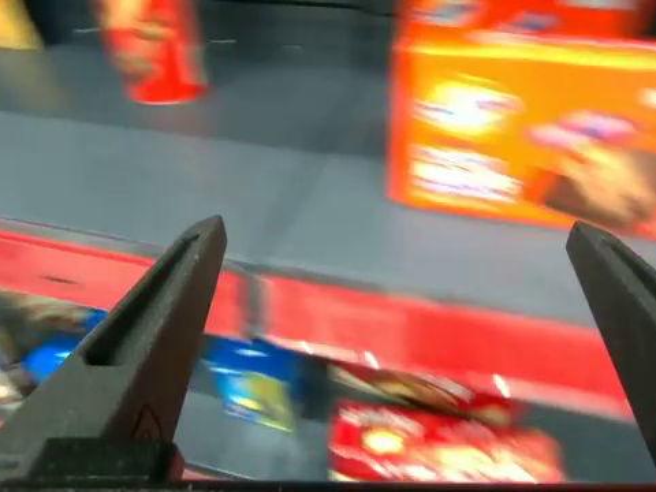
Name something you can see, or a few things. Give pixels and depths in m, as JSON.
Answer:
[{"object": "orange box", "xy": [589, 130], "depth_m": 0.257}]

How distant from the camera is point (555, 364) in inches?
9.32

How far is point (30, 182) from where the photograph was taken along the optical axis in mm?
360

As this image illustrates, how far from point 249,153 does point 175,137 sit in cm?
7.5

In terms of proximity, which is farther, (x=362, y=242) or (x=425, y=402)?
(x=425, y=402)

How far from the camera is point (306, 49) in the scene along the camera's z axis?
0.502 m

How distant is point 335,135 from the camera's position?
0.384m

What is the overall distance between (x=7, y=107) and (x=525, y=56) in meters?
0.480

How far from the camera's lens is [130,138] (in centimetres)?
40.1

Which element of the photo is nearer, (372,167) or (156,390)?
(156,390)

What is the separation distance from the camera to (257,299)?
0.280 meters

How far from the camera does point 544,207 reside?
0.929 ft

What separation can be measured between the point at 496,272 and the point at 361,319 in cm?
8.6

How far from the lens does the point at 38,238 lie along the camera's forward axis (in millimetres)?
320

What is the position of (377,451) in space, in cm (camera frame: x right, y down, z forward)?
(5.6, 22.8, 48.6)

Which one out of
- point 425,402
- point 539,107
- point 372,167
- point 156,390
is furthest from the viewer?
point 425,402

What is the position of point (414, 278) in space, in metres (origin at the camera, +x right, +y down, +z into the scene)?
(0.052, 0.019, 0.260)

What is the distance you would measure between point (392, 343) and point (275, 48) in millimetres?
388
